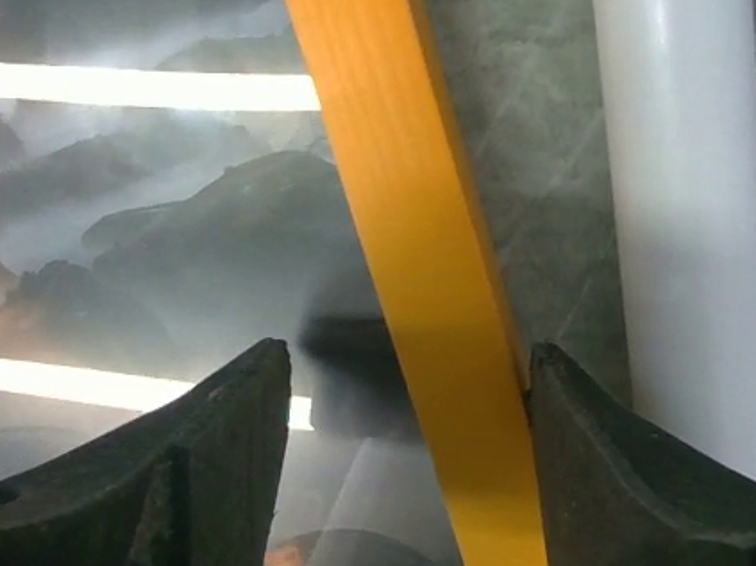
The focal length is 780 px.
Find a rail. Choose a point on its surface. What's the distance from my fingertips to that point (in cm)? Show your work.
Where the fingertips would meet: pixel (405, 360), depth ≈ 14.9 cm
Rail: pixel (372, 108), depth ≈ 12.9 cm
Forward = object depth − fingertip depth = 12.9 − 14.9 = -2.0 cm
Right of the fingertips ≈ -0.5 cm
Down from the fingertips ≈ -4.4 cm
Straight-line distance = √(forward² + right² + down²) = √((-2.0)² + (-0.5)² + (-4.4)²) = 4.9 cm
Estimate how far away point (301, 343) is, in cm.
16.0
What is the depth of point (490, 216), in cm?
15.7
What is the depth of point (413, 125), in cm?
12.9
